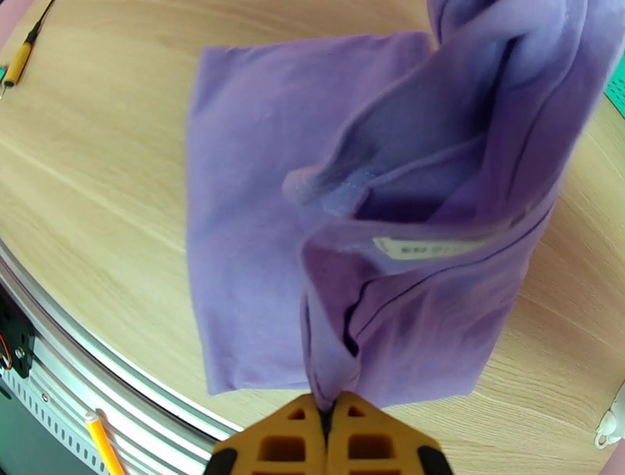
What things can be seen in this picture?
Fabric item, gripper, table, metal rail, yellow-handled tool, orange stick-like object

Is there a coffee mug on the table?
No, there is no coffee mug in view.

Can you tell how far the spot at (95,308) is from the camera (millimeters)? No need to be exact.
~206 millimetres

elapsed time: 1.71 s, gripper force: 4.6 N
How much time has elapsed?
1.71 s

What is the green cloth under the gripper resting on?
The cloth is purple, not green, and it rests on a wooden surface.

